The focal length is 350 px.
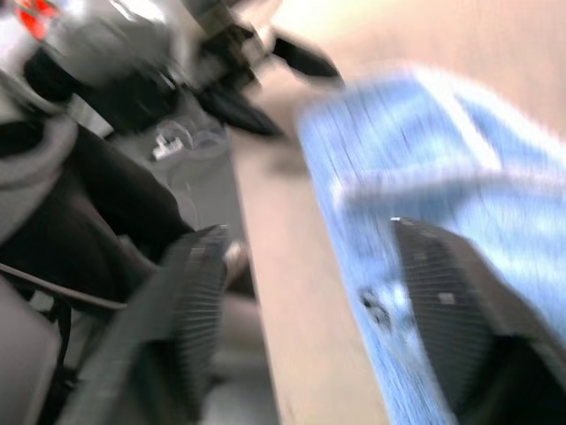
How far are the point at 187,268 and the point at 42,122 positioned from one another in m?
0.380

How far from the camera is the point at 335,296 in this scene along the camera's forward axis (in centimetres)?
19.8

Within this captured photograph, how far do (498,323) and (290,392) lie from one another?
0.143m

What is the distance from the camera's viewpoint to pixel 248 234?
0.856 feet

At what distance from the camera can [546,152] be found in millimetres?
173

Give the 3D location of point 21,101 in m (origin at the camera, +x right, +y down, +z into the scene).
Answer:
(-0.241, -0.104, 0.324)

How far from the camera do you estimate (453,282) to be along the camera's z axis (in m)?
0.071

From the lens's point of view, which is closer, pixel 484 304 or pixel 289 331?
pixel 484 304

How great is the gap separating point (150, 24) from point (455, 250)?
29.7cm

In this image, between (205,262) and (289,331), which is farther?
(289,331)

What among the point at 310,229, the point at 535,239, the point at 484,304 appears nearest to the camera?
the point at 484,304

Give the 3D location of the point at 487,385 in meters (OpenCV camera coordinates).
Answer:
(0.039, 0.032, 0.064)

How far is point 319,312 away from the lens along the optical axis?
0.648 feet

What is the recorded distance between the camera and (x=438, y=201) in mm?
184

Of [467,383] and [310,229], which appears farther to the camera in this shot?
[310,229]

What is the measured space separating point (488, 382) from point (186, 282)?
0.060 metres

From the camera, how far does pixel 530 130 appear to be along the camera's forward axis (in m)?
0.186

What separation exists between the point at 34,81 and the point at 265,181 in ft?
0.759

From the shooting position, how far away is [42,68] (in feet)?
0.996

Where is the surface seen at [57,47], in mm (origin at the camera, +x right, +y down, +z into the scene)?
(-183, -136, 285)

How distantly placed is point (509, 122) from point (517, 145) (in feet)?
0.062

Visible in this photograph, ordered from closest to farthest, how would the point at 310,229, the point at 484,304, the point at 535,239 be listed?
the point at 484,304
the point at 535,239
the point at 310,229

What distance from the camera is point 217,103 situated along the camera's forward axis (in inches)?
10.68
